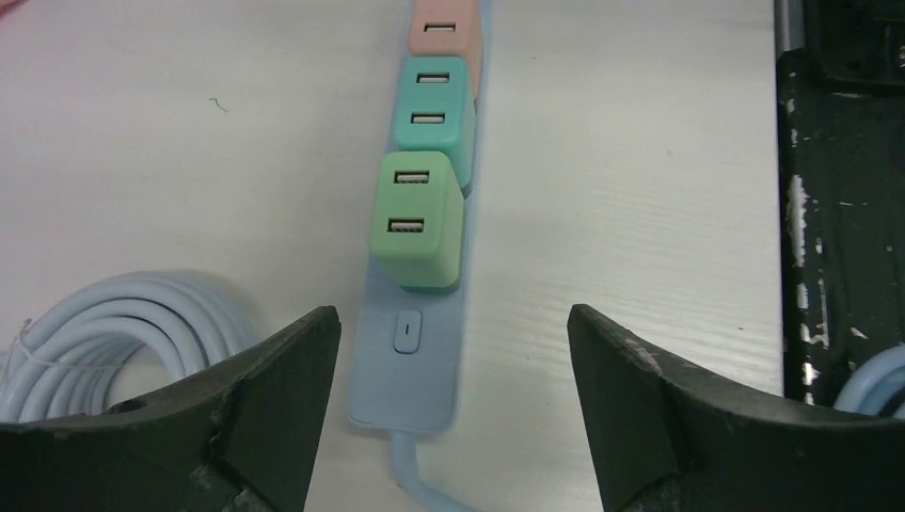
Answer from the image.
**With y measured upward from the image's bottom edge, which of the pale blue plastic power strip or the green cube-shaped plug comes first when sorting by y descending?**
The green cube-shaped plug.

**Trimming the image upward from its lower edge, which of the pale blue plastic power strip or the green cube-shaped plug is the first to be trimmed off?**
The pale blue plastic power strip.

